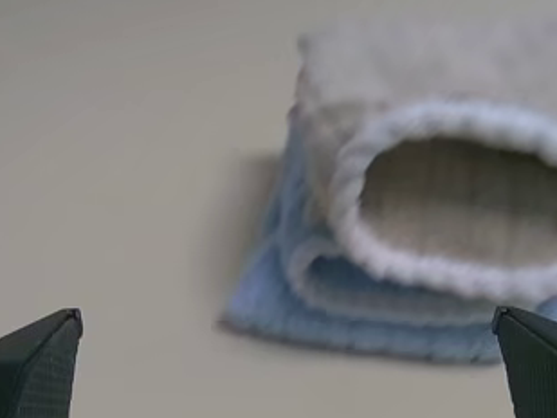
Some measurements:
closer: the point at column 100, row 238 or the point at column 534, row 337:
the point at column 534, row 337
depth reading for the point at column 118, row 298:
11.5 inches
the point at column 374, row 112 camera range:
8.0 inches
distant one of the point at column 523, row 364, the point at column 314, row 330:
the point at column 314, row 330
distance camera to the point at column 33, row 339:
4.2 inches
